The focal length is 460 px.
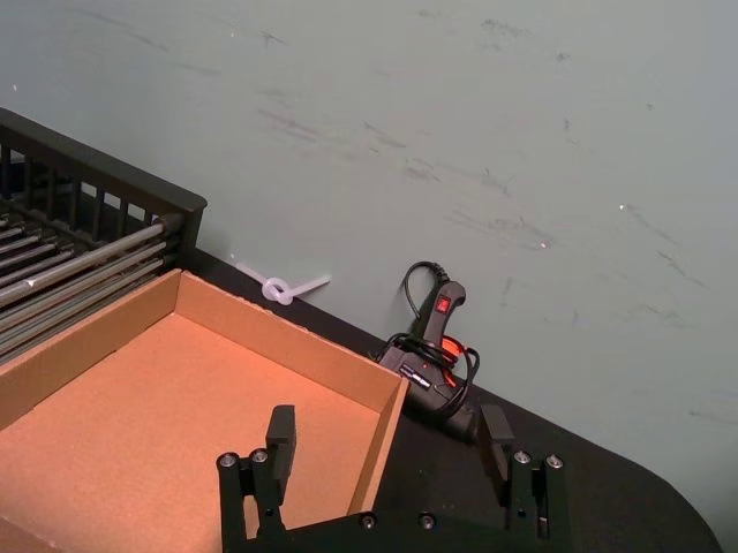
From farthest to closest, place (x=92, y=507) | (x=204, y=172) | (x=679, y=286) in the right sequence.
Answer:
(x=204, y=172) > (x=679, y=286) > (x=92, y=507)

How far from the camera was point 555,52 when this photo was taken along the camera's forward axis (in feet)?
1.047

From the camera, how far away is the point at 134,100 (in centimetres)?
43.8

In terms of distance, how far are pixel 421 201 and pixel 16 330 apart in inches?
11.39

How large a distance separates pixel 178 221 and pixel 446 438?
266 mm

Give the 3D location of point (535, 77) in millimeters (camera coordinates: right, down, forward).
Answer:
(119, -150, 328)

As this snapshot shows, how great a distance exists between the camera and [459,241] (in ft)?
1.274

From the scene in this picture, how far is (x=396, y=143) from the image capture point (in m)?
0.375

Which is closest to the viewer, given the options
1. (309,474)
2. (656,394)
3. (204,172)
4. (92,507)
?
(92,507)

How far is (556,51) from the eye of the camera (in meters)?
0.319

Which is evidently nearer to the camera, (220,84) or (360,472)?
(360,472)

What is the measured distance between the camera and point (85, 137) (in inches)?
18.56

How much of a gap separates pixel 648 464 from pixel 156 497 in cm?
41.0

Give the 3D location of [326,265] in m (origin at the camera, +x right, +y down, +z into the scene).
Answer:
(-0.043, -0.017, 0.436)

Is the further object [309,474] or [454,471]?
[454,471]

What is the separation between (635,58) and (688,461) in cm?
34.2

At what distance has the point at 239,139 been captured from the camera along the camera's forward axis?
1.368ft

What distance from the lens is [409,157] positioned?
376 mm

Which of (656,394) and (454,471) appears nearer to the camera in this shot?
(454,471)

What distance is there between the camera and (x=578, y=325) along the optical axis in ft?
1.262

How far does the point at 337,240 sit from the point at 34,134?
0.858ft

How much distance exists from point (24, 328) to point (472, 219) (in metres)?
0.313

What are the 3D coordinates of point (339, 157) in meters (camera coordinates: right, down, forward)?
(-0.028, -0.109, 0.394)
